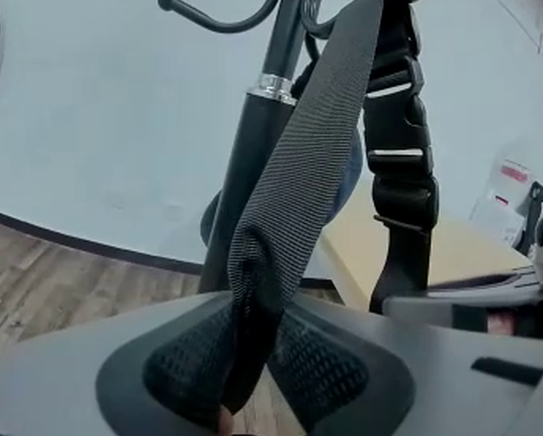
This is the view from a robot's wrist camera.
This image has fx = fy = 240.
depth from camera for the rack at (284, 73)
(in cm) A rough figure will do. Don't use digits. Nineteen centimetres.
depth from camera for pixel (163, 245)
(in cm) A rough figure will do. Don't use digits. One hundred twenty-nine centimetres.
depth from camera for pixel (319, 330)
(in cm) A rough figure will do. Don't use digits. Eight centimetres.
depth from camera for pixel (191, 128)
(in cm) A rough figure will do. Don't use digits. One hundred one centimetres.
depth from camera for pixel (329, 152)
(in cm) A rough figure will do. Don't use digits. Ten centimetres.
